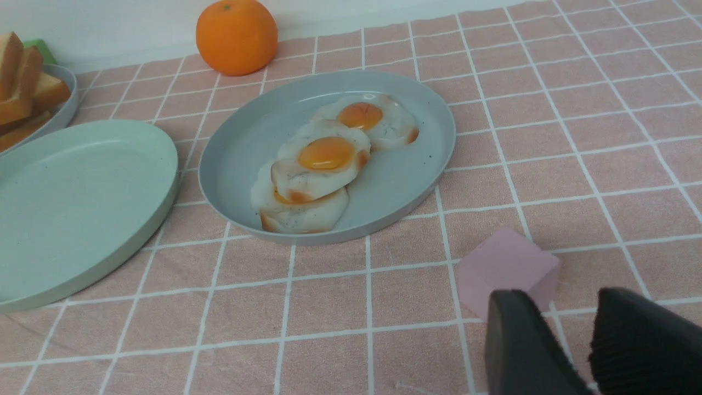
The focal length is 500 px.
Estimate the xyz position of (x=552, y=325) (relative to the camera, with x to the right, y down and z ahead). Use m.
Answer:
(0.095, 0.059, 0.250)

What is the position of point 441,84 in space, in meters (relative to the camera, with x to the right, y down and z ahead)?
(0.067, -0.103, 0.421)

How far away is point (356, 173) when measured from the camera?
33.5 cm

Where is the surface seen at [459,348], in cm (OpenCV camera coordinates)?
(4.9, 7.1, 24.9)

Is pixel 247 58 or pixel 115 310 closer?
pixel 115 310

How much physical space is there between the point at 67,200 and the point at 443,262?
11.66 inches

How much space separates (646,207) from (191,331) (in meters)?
0.273

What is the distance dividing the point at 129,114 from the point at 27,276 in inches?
7.52

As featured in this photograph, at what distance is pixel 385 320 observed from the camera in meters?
0.268

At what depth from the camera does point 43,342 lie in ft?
0.976

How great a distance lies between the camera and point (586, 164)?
32.6cm

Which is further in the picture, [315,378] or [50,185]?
[50,185]

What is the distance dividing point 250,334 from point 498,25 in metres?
0.367

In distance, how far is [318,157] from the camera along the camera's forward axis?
13.37 inches

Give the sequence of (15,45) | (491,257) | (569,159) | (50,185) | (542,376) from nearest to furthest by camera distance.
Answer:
1. (542,376)
2. (491,257)
3. (569,159)
4. (50,185)
5. (15,45)

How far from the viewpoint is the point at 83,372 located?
0.278 metres

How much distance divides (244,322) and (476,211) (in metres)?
0.155

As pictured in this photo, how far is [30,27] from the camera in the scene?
0.540m

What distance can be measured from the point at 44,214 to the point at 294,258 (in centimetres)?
21.3

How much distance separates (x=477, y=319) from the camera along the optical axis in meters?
0.258

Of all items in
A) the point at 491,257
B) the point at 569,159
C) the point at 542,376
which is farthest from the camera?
the point at 569,159

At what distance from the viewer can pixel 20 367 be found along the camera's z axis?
0.287 metres
